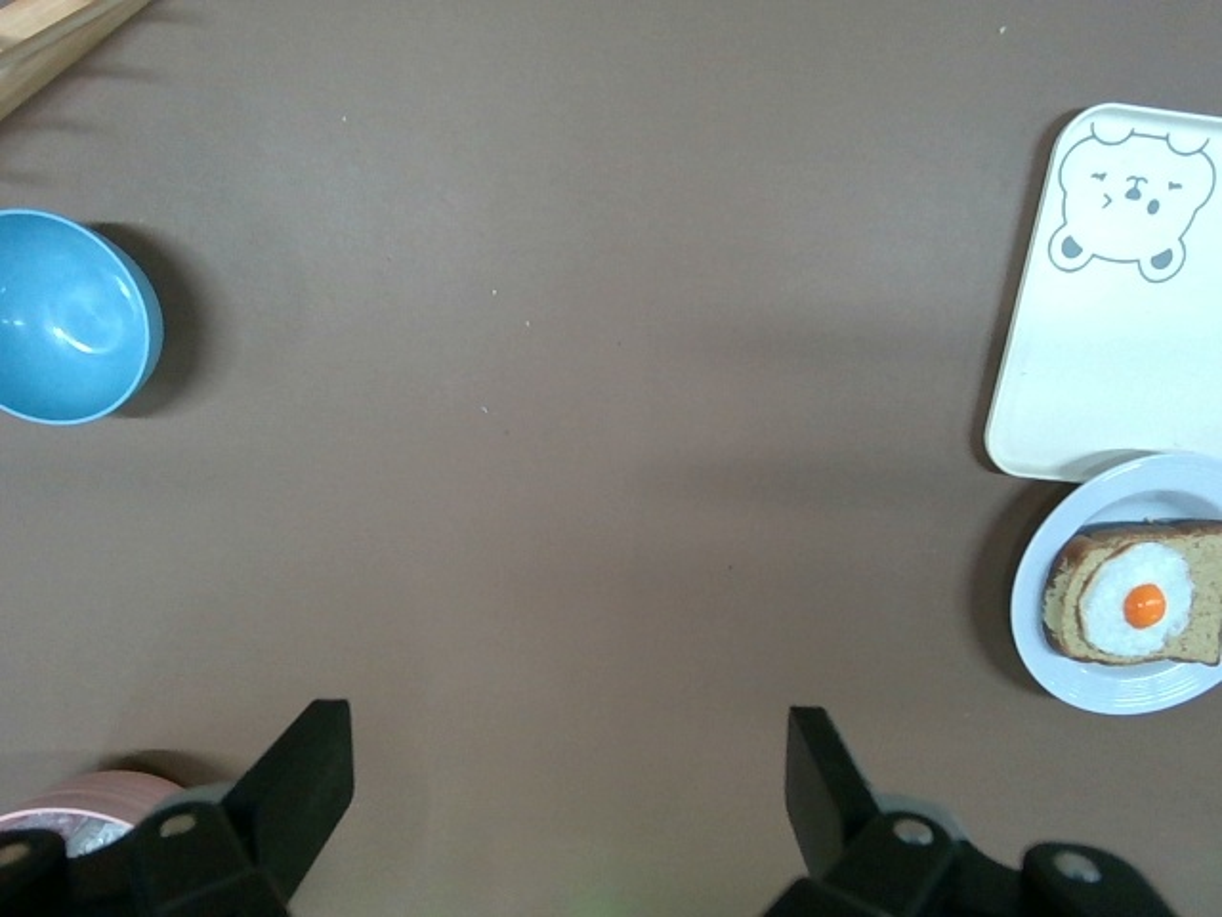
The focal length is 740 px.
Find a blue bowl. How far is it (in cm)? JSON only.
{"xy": [83, 333], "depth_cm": 51.1}
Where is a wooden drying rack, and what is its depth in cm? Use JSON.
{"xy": [48, 37], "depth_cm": 45.6}
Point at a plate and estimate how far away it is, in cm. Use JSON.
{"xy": [1156, 486], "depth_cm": 55.8}
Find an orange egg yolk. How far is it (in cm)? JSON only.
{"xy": [1142, 602], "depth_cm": 55.6}
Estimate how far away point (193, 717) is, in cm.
60.2
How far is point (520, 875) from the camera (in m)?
0.65
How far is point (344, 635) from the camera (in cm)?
59.0
